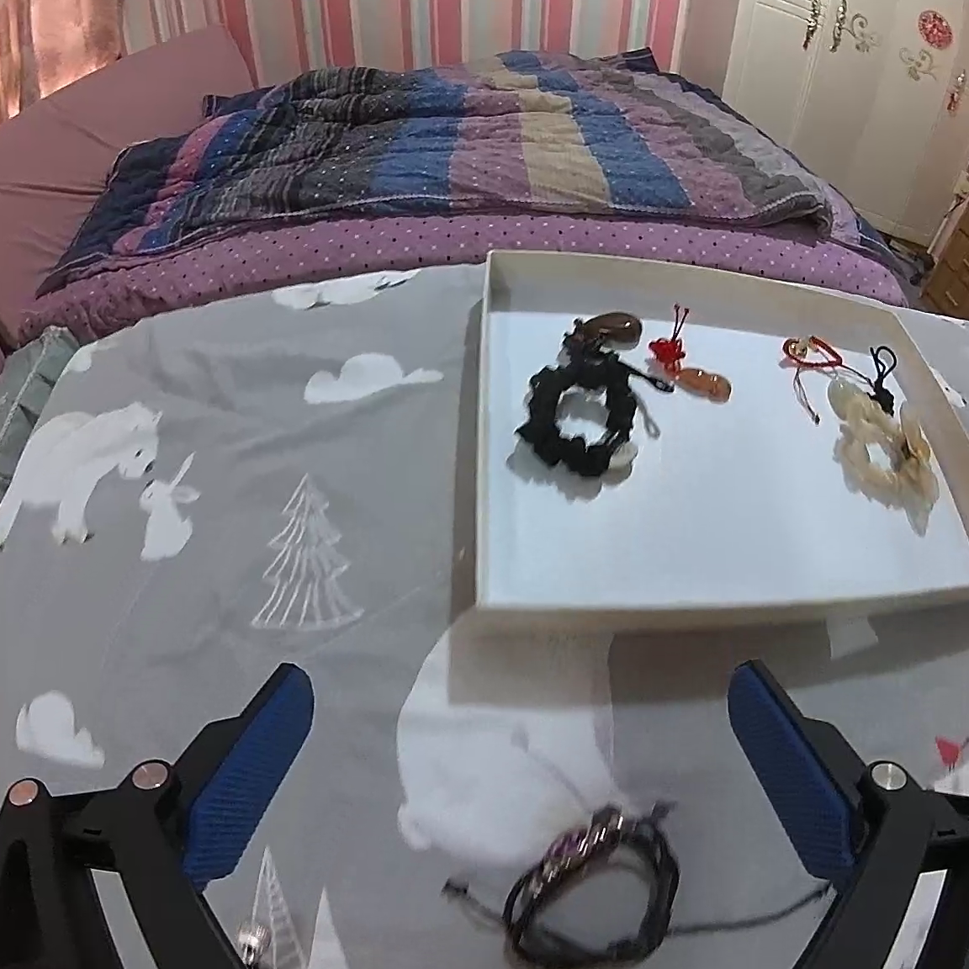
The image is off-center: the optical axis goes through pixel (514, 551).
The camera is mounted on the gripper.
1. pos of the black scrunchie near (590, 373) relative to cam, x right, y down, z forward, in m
(0.040, -0.082, 0.272)
